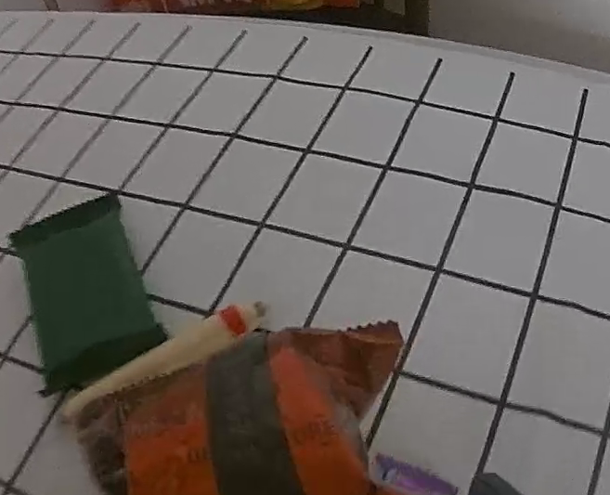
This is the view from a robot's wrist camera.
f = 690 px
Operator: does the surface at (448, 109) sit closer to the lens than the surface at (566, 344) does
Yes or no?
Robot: no
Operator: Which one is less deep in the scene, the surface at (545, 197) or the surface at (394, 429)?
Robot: the surface at (394, 429)
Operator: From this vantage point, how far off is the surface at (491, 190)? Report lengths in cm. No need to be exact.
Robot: approx. 28cm
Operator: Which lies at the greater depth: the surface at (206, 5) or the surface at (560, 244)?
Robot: the surface at (206, 5)
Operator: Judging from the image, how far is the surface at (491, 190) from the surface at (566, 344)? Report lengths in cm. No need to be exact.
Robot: approx. 8cm
